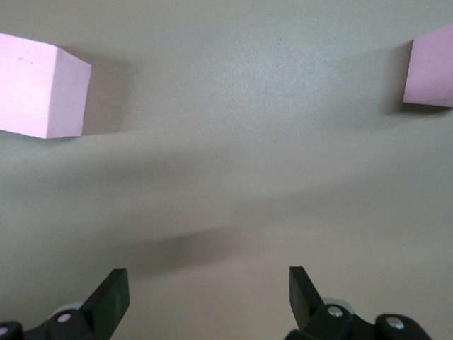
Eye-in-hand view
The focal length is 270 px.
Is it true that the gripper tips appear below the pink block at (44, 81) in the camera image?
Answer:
Yes.
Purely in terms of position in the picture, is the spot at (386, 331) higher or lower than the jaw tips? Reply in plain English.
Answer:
The spot at (386, 331) is lower in the picture.
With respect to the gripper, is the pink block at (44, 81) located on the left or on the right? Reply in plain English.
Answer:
Relative to the end effector, the pink block at (44, 81) falls on the left.
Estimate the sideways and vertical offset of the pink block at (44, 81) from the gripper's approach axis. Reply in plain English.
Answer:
The in-plane displacement from the gripper axis to the pink block at (44, 81) amounts to 112 mm to the left and 117 mm up.
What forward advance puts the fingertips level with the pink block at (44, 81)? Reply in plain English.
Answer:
The forward distance from the fingertips along the gripper's pointing direction to the pink block at (44, 81) is 33 mm.
